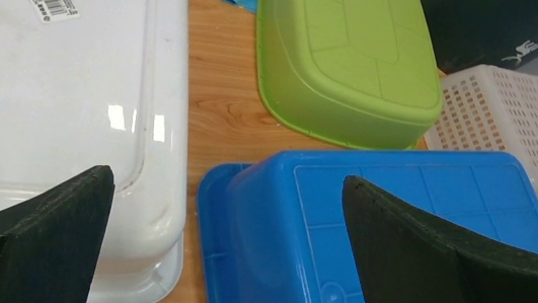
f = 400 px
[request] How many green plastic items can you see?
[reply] One
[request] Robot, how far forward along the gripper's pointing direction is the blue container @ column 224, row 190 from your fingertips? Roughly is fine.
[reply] 14 centimetres.
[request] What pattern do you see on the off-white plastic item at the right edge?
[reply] A grid of small holes
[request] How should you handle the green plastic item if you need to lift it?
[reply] Grip it gently by its rim
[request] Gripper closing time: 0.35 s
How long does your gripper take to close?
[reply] 0.35 s
